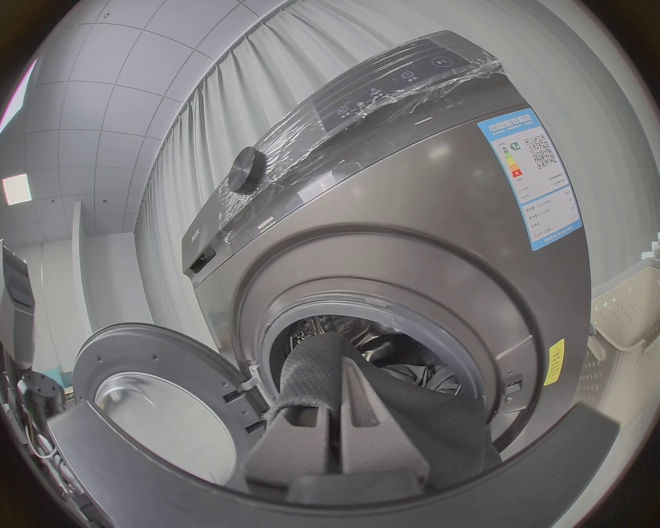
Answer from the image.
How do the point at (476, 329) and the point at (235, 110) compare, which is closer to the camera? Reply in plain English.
The point at (476, 329) is closest.
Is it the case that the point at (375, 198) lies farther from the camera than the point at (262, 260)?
nope
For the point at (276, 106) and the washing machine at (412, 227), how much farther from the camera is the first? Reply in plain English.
That's about 639 millimeters.
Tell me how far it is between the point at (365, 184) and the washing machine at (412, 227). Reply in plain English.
approx 54 millimeters
